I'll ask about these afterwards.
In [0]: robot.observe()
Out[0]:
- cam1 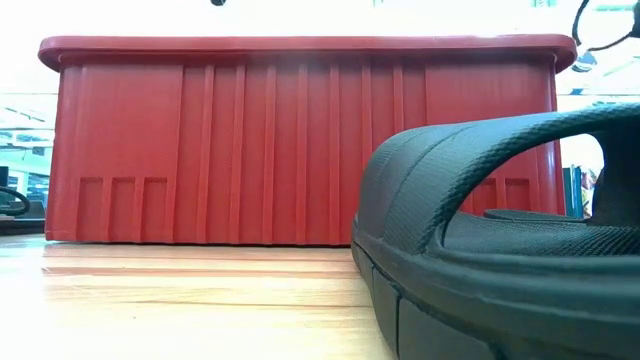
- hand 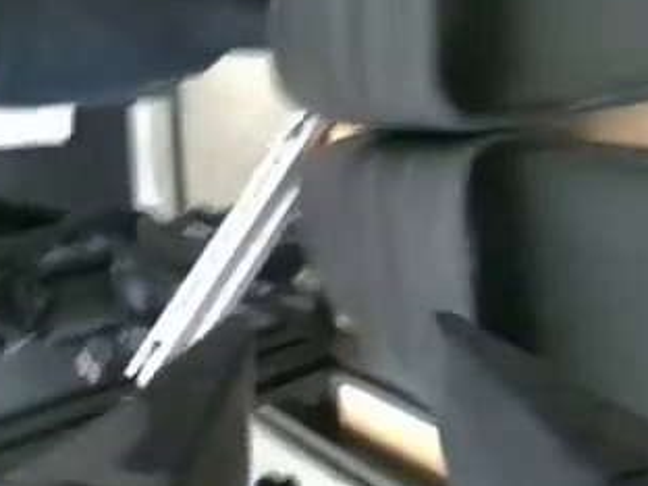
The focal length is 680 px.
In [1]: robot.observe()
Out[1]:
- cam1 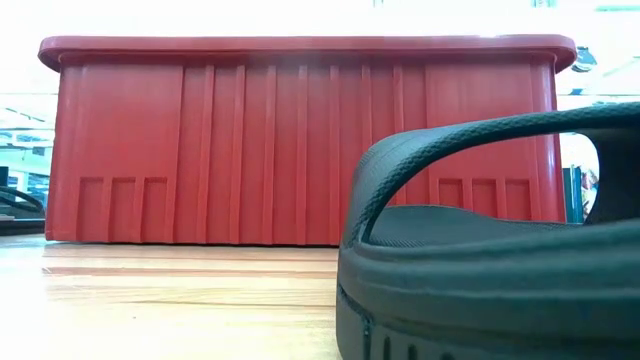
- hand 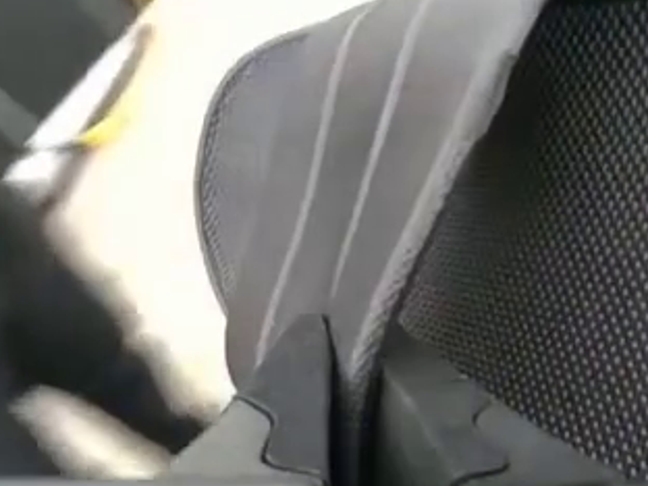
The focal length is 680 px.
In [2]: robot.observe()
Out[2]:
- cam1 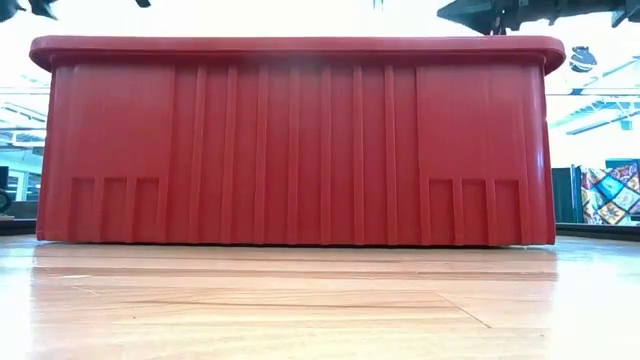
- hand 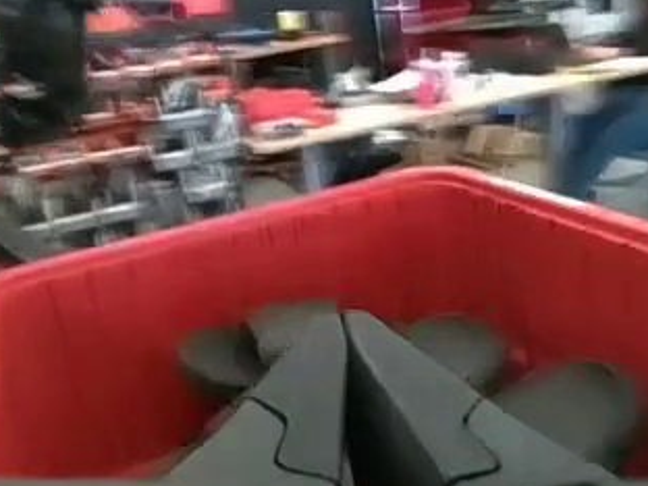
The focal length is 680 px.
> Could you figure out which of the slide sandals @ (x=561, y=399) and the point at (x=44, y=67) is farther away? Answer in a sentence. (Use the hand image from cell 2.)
In terms of distance to the camera, between the slide sandals @ (x=561, y=399) and the point at (x=44, y=67) the larger belongs to the point at (x=44, y=67).
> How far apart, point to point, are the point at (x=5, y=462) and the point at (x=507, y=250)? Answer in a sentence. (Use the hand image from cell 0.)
The point at (x=5, y=462) and the point at (x=507, y=250) are 18.8 cm apart.
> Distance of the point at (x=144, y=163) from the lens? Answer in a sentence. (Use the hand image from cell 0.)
The distance between the lens and the point at (x=144, y=163) is 201.0 cm.
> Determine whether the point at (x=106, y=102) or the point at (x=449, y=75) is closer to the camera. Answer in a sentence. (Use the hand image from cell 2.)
Looking at the point at (x=106, y=102) and the point at (x=449, y=75), what sits nearer the lens is the point at (x=106, y=102).
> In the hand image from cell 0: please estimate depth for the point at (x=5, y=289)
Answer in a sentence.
By my estimate, the point at (x=5, y=289) is 45.5 cm from the camera.
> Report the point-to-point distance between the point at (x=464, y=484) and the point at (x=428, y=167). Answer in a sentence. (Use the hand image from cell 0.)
A straight line from the point at (x=464, y=484) to the point at (x=428, y=167) would be 13.7 cm long.
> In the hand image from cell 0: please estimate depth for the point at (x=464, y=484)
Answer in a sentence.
The picture puts the point at (x=464, y=484) at a depth of 9.1 cm.
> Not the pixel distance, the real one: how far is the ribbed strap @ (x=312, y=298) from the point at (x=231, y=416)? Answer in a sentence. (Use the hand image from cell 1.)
As the crow flies, the ribbed strap @ (x=312, y=298) to the point at (x=231, y=416) is 4.3 cm.
